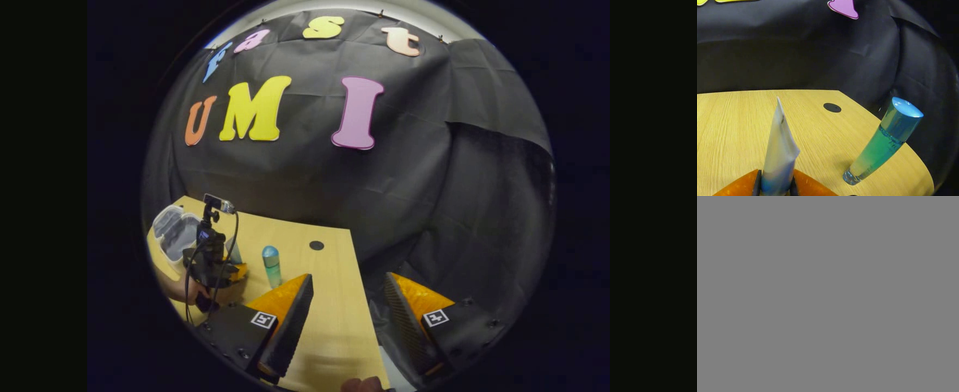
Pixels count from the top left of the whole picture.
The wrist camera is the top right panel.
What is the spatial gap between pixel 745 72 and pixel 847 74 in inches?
15.26

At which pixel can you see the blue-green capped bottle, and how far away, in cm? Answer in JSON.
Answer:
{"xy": [880, 143], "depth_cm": 12.3}

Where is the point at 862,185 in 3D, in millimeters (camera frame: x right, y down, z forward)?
(69, 140, 152)

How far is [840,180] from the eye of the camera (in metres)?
0.15

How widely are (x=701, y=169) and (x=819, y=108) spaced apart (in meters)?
0.30

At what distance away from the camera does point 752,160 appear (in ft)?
0.43

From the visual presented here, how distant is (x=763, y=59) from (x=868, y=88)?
1.702 ft

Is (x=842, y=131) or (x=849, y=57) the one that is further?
(x=849, y=57)

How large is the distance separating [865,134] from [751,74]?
364 mm

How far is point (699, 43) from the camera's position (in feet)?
0.61

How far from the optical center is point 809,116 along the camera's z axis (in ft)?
0.94

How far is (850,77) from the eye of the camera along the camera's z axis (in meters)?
0.56

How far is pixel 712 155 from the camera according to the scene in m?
0.11

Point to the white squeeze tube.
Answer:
(779, 153)

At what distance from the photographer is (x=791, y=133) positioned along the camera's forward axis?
0.22 meters

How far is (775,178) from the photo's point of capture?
8.0 centimetres

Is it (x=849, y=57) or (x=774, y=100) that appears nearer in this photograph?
(x=774, y=100)

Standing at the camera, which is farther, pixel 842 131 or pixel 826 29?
pixel 826 29

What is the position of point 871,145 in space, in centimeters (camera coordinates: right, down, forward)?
(5.4, 5.7, 13.5)
